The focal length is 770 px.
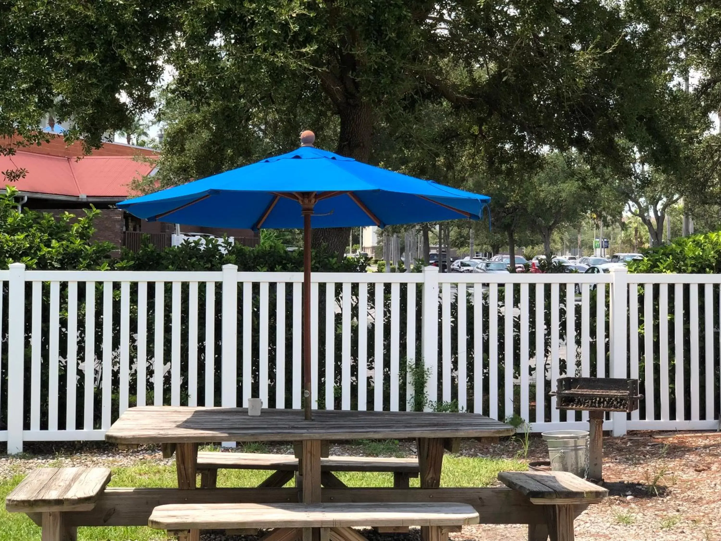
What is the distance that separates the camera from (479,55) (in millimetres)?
11844

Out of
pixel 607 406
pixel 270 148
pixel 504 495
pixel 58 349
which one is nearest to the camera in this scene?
pixel 504 495

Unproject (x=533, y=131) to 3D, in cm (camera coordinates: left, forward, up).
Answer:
(-286, 1277, 229)

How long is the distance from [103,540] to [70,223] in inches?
233

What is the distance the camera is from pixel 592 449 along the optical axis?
5.81 meters

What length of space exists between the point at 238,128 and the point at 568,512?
874cm

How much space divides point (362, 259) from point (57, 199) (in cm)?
1924

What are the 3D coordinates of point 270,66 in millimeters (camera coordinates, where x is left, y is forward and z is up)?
(980, 8453, 2231)

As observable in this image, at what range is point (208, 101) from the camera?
996 centimetres

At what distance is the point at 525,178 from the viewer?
58.1 ft

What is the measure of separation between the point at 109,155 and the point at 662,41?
2284 centimetres

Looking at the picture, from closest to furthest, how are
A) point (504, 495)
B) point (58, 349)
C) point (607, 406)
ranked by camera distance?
point (504, 495) → point (607, 406) → point (58, 349)

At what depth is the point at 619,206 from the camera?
45.9m

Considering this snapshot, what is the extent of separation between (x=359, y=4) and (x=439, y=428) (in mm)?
5820

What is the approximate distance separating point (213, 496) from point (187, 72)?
20.4ft

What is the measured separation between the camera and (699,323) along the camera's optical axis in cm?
769

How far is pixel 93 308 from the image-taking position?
267 inches

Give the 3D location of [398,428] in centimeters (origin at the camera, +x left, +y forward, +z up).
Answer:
(-20, 403, -82)

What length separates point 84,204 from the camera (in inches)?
1064

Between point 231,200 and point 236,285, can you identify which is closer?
point 231,200

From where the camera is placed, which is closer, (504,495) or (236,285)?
(504,495)

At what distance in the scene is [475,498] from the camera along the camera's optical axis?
4.16 meters

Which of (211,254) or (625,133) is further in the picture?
(625,133)
